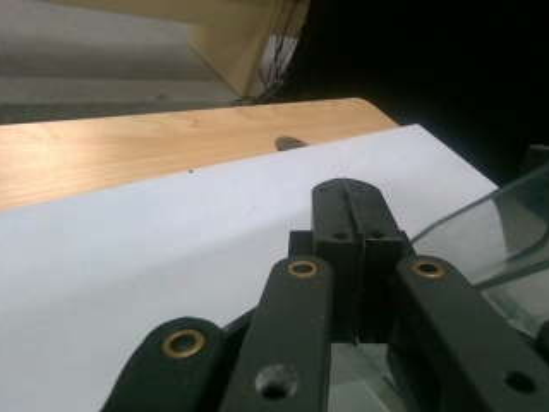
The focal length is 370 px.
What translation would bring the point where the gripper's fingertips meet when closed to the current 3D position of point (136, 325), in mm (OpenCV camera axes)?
(-88, 53, 80)

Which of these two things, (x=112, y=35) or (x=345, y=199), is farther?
(x=112, y=35)

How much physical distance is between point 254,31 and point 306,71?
0.450m

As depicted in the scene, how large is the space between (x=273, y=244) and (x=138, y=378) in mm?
211

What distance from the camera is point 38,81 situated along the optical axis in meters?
1.410

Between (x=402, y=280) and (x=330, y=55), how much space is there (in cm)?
129.8

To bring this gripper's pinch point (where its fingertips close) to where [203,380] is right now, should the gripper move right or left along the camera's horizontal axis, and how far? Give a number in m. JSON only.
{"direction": "left", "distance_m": 0.029}

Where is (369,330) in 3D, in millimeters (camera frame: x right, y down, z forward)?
(22, 28, 83)

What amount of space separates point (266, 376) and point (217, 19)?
1.659 metres

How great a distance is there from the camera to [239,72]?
1813mm

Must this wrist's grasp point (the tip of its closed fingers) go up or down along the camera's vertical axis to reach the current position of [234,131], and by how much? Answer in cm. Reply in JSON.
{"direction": "up", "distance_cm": 8.4}

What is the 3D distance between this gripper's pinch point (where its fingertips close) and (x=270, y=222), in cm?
16.8

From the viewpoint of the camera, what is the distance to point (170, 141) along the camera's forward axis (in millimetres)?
340

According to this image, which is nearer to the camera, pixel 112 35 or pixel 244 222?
pixel 244 222

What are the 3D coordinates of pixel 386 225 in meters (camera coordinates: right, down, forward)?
(0.027, 0.005, 0.087)

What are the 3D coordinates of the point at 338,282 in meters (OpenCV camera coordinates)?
(0.014, 0.017, 0.082)

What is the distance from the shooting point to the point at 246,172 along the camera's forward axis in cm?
31.1

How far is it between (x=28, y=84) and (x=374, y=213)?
1.624 metres

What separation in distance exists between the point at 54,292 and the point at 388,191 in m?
0.295

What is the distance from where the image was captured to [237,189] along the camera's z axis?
0.958 feet

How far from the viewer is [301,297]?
0.215ft

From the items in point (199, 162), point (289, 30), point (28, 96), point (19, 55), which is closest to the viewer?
point (199, 162)

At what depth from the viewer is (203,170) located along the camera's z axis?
29.4 cm

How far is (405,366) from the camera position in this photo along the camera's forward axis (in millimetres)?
69

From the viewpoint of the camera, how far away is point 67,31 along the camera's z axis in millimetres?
1715

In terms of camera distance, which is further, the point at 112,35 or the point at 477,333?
the point at 112,35

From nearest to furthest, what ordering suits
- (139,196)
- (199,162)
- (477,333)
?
(477,333), (139,196), (199,162)
